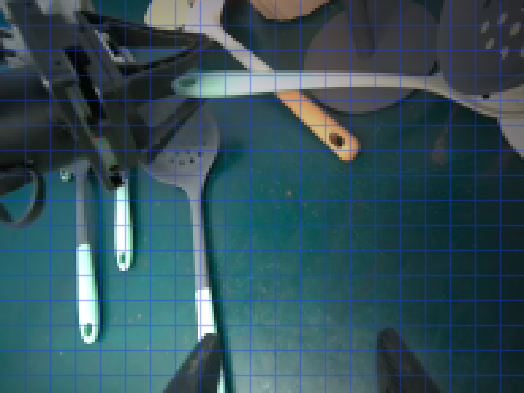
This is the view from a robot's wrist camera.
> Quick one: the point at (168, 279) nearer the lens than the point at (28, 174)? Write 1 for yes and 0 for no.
0
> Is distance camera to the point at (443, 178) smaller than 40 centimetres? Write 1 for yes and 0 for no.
1
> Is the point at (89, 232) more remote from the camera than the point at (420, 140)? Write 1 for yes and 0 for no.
1
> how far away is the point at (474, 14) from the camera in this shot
Around 15.2 centimetres.
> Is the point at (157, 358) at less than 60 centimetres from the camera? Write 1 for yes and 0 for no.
1
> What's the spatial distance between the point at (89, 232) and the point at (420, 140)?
Around 39.5 centimetres.
